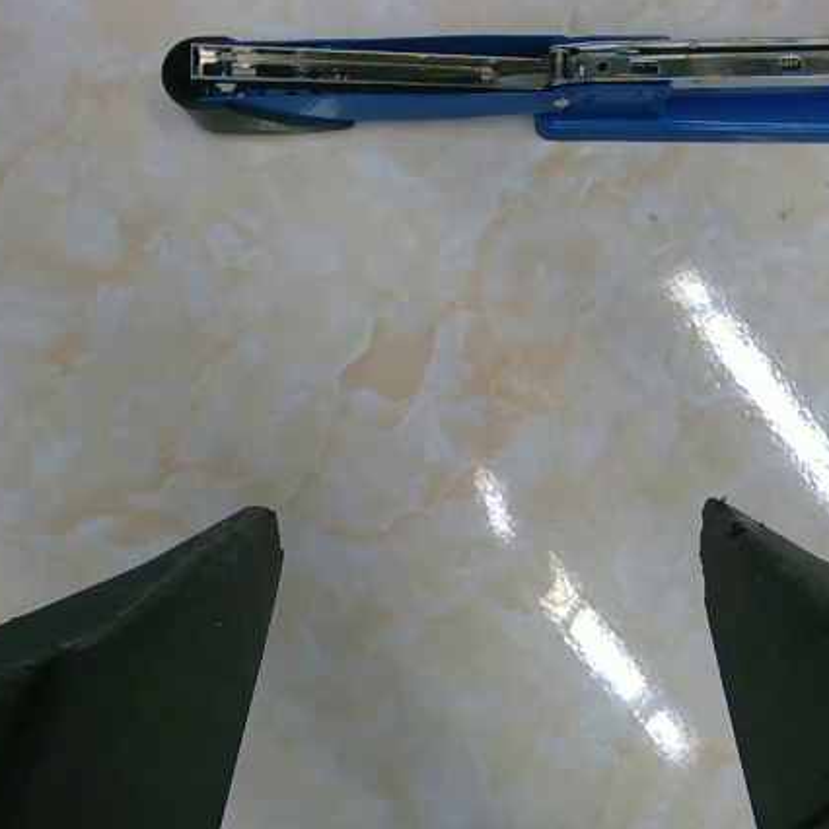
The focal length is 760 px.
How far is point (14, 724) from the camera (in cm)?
6.8
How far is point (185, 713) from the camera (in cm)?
10.4
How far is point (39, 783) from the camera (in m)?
0.072
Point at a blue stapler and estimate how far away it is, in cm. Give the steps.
Position in the image: (818, 90)
Opposite edges: (542, 36), (542, 135)
Apparent size = 135 - 36 = 99 px
Actual size ≈ 3.5 cm
Distance = focal length · actual size / apparent size = 760 · 3.5 / 99 = 26.9 cm
